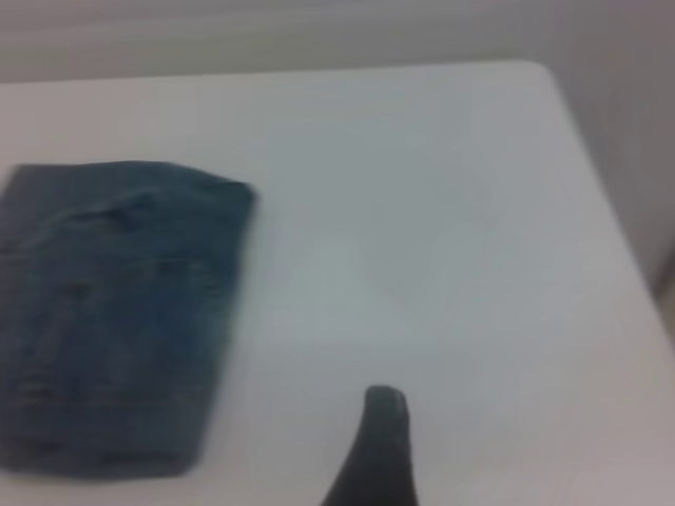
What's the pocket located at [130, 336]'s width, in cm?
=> ~13.0 cm
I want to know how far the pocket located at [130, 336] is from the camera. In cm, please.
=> ~47.6 cm
